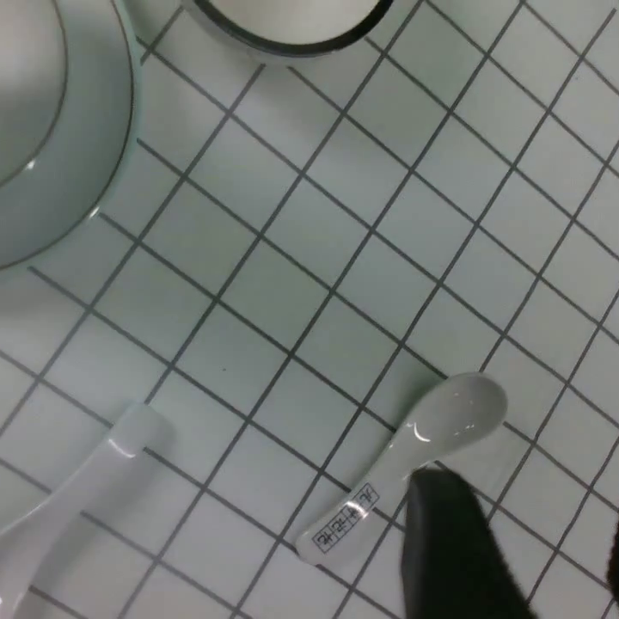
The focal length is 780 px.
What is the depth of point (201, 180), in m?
0.39
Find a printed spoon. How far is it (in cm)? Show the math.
Pixel: (410, 456)
Endpoints: (300, 556), (494, 381)
Size in pixels = sqrt((494 - 300)^2 + (556 - 381)^2) = 261 px
True size ≈ 13.2 cm
Depth = focal length * true size / size in pixels = 780 * 13.2 / 261 = 39.4 cm
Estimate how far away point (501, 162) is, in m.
0.44
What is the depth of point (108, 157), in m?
0.36
